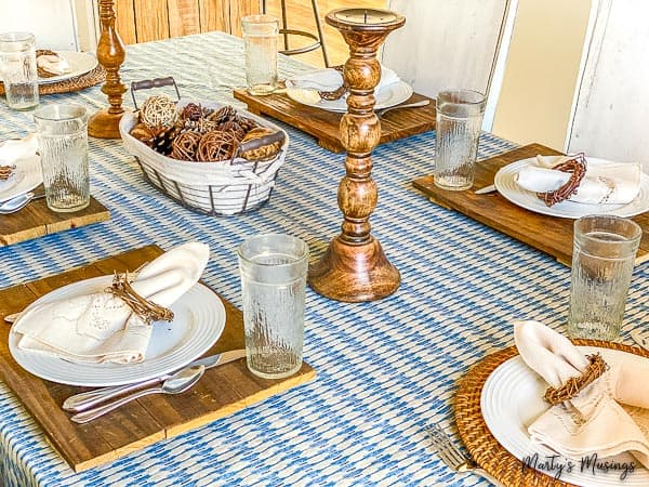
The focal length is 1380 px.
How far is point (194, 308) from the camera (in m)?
1.738
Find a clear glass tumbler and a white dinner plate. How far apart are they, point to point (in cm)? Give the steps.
Clear glass tumbler: pixel (274, 303), depth ≈ 162.2 cm
White dinner plate: pixel (160, 350), depth ≈ 165.1 cm
Gap across the image ≈ 14.8 cm
Depth gap = 165.1 − 162.2 = 2.9 cm
Straight-line distance = √(gap across the image² + depth gap²) = √(14.8² + 2.9²) = 15.1 cm
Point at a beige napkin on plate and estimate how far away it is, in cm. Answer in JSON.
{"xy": [110, 314], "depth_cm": 168.2}
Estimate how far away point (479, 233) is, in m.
2.042
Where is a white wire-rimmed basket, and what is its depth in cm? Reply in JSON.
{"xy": [208, 176], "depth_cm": 199.5}
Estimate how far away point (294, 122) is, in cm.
239.4
